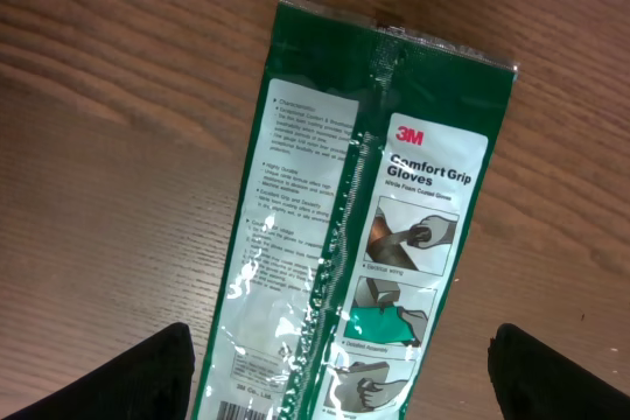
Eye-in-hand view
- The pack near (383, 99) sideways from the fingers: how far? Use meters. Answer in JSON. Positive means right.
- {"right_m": 0.024}
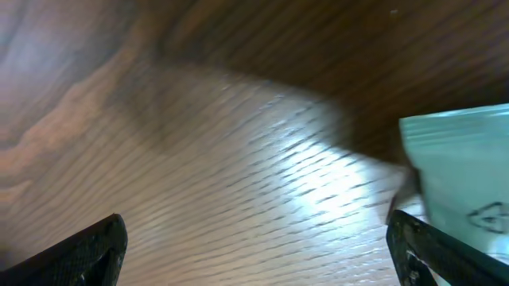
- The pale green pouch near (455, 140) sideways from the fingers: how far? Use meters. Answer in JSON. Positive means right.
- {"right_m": 0.059}
